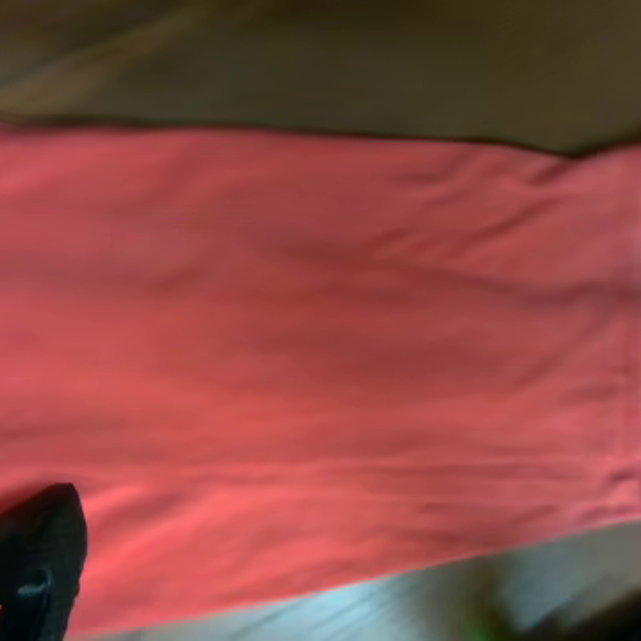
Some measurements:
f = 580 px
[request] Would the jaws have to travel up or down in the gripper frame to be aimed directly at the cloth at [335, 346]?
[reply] down
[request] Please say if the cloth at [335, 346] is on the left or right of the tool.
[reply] left
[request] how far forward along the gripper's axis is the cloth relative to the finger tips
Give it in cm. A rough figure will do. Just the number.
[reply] 16
